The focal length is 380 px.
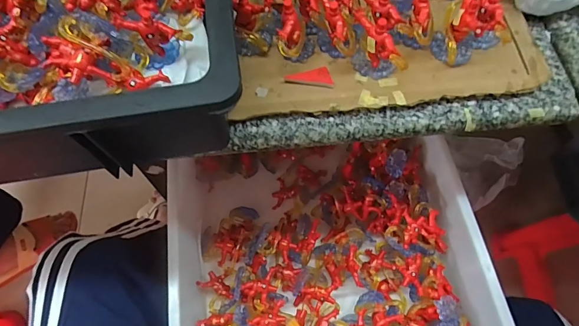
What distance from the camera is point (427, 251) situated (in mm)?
468

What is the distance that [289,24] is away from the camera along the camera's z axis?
312mm

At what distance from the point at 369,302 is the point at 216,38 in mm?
369

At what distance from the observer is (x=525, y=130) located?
3.517 feet

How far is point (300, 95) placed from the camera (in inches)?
12.83

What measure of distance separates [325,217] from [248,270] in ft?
0.396

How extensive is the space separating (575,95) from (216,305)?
0.437m

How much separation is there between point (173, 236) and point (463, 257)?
33.3cm

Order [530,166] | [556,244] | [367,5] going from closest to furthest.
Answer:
1. [367,5]
2. [556,244]
3. [530,166]

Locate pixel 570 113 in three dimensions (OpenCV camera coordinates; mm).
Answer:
(238, -42, 326)

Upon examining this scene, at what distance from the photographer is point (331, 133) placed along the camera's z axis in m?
0.322

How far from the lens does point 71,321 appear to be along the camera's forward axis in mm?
364

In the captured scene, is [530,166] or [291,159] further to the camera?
[530,166]

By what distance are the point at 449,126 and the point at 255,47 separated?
7.18 inches

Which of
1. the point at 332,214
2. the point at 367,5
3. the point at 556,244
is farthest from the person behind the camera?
the point at 556,244

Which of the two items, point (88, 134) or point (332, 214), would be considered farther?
point (332, 214)

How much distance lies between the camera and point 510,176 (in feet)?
3.579

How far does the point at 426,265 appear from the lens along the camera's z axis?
47.0cm

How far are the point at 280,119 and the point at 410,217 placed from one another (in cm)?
23.4

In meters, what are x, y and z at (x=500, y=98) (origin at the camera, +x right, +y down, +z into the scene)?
(0.181, -0.055, 0.330)

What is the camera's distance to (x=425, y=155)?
514 millimetres

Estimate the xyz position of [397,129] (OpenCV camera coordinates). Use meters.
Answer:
(0.090, -0.028, 0.322)

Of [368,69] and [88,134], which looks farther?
[368,69]
